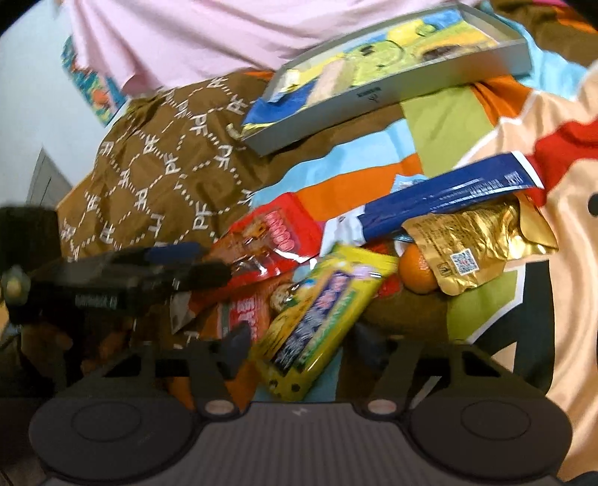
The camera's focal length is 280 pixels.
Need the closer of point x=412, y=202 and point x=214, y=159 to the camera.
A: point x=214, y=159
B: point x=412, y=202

B

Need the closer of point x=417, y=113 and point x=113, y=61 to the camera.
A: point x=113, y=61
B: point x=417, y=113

B

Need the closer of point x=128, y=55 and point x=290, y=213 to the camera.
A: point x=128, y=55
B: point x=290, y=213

B

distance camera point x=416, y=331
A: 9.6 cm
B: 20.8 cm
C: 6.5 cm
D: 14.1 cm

D

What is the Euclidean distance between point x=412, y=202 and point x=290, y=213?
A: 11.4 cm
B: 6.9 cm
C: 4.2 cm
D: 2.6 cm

A

